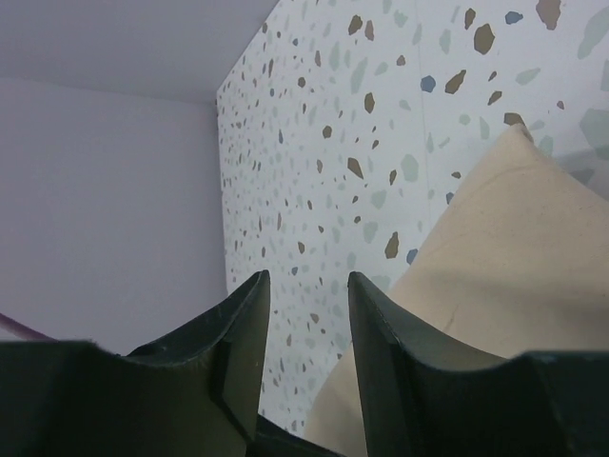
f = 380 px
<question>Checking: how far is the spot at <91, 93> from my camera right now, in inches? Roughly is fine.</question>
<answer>approx. 30 inches</answer>
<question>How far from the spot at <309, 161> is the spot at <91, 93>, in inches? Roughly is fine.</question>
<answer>approx. 23 inches</answer>
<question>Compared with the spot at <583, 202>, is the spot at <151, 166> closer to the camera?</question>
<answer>no</answer>
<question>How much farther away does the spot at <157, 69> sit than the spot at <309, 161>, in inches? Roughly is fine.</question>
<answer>approx. 10 inches</answer>
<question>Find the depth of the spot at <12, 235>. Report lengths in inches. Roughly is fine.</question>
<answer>approx. 27 inches</answer>
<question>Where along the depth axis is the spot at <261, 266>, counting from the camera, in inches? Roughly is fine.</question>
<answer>approx. 24 inches</answer>
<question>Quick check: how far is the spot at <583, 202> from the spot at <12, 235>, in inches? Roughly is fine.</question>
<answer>approx. 34 inches</answer>
